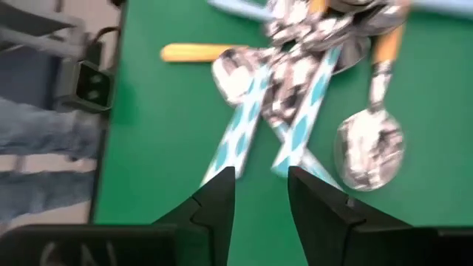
**If the picture were flipped upside down, would the orange handle at [176, 52] be above the teal-and-white handle at [235, 143]?**
no

**If the camera were rotated 180 degrees about its viewing axis, would the orange handle at [176, 52] appear to the left of the gripper?**
no

